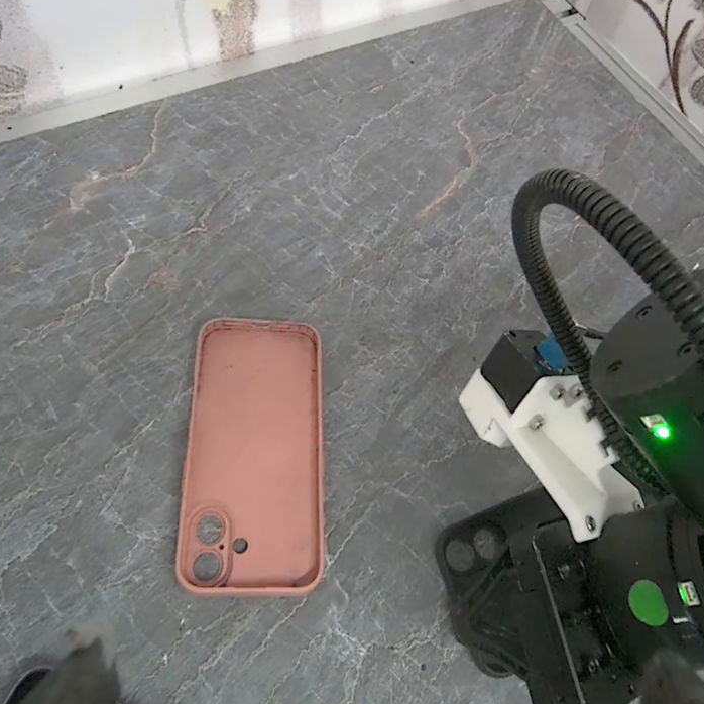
1. Set the gripper width for the pink phone case located at (251, 547): how wide is it? Report lengths in centimeters.
7.4 cm.
2. Before I go further, how long is the pink phone case located at (251, 547)? Report lengths in centimeters.
14.9 cm.
3. For this image, determine the depth of the pink phone case located at (251, 547). Report lengths in centimeters.
35.2 cm.
